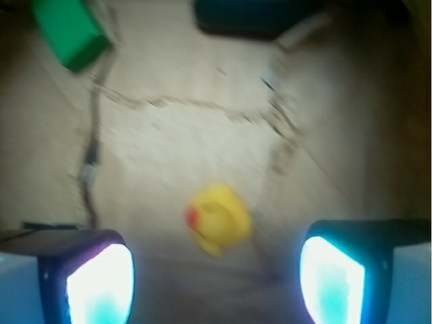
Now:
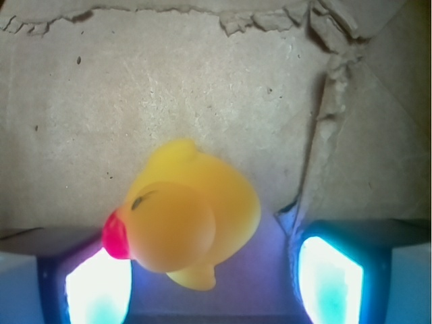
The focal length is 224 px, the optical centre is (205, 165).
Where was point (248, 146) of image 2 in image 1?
[235, 177]
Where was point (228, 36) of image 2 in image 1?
[231, 122]
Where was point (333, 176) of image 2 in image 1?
[277, 197]
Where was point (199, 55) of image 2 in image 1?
[216, 130]
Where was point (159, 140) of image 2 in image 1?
[192, 170]
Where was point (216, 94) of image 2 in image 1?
[222, 150]
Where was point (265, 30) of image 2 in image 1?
[249, 120]
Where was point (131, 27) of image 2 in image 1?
[183, 112]
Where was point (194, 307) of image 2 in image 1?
[200, 258]
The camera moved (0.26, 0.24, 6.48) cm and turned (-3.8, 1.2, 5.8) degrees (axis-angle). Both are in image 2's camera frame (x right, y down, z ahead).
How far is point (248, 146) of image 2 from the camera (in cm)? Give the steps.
Match in image 1: (235, 177)
Lens distortion: small
Corrected for the turn = (235, 177) rotated by (3.8, -1.2, -5.8) degrees = (231, 159)
Disparity in x = 231 - 248 = -17 px
Pixels from centre = 231 - 205 = 26 px
Depth = (focal length * move right - pixels from centre * move ahead) / disparity = (224 * 0.26 - 26 * 6.48) / (-17) = (58.24 - 168.48) / (-17) = -110.24 / (-17) = 6.5 cm
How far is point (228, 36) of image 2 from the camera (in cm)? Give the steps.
Match in image 1: (231, 122)
Lens distortion: small
Corrected for the turn = (231, 122) rotated by (3.8, -1.2, -5.8) degrees = (221, 104)
Disparity in y = 104 - 36 = 68 px
Pixels from centre = 104 - 165 = -61 px
Depth = (focal length * move down - pixels from centre * move ahead) / disparity = (224 * 0.24 - (-61) * 6.48) / 68 = (53.76 - (-395.28)) / 68 = 449.04 / 68 = 6.6 cm
